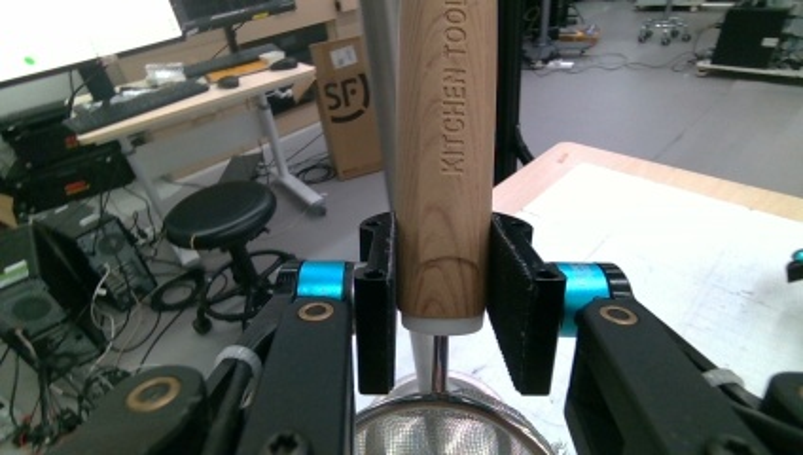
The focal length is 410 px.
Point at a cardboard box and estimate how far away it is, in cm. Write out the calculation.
Position in the image: (347, 109)
Endpoints: (334, 40), (358, 174)
Size in the image = √((358 - 334)² + (174 - 40)²) = 136 px
True size ≈ 65.6 cm
Distance = focal length · true size / size in the image = 410 · 65.6 / 136 = 197.8 cm
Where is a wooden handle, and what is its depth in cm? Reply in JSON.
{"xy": [447, 27], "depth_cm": 9.3}
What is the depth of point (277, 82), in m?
1.456
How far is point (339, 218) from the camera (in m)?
1.845
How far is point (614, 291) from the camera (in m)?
0.078
